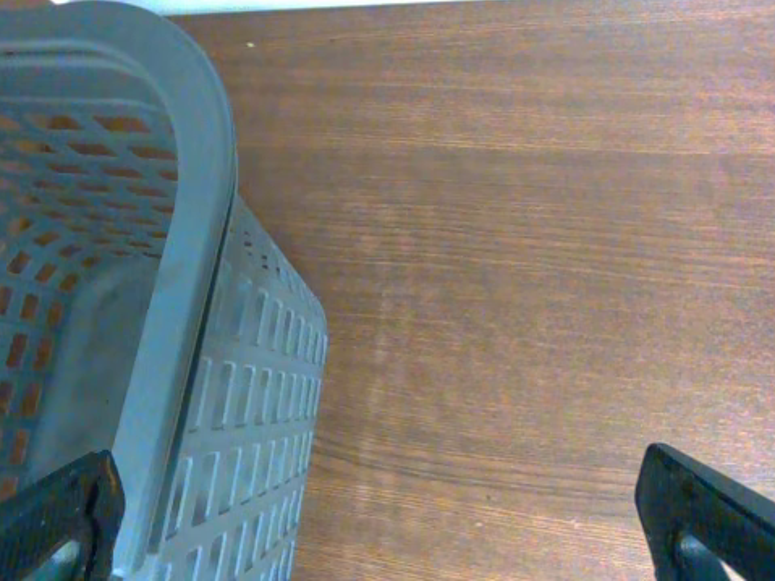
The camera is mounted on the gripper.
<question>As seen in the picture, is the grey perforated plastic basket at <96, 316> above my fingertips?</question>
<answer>Yes.</answer>
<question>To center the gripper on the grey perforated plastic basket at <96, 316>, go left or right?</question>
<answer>That's left.</answer>
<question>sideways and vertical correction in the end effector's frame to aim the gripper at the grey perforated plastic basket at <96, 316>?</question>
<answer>Shift 25.0 cm to the left and 14.7 cm down.</answer>
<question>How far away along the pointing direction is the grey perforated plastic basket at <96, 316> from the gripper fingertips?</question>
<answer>Approximately 32.5 cm.</answer>
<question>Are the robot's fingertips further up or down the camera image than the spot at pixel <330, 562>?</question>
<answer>The robot's fingertips are further up in the camera image.</answer>
